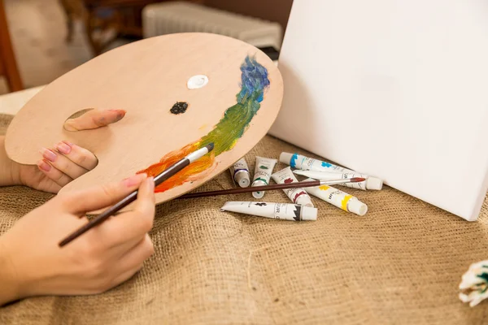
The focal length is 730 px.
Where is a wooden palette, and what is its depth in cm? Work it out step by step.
Location: (152, 104)
Endpoints: (6, 138), (281, 80)
Apparent size = sqrt((281 - 6)**2 + (138 - 80)**2) = 281 px
Physical size ~ 37.2 cm
Distance = focal length * physical size / apparent size = 730 * 37.2 / 281 = 96.6 cm
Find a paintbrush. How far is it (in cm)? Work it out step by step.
Location: (272, 187)
Endpoints: (180, 197), (363, 179)
Apparent size = sqrt((363 - 180)**2 + (197 - 179)**2) = 184 px
Physical size ~ 22.8 cm
Distance = focal length * physical size / apparent size = 730 * 22.8 / 184 = 90.5 cm
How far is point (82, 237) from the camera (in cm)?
74.5
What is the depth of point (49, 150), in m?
0.892
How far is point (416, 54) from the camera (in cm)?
89.4
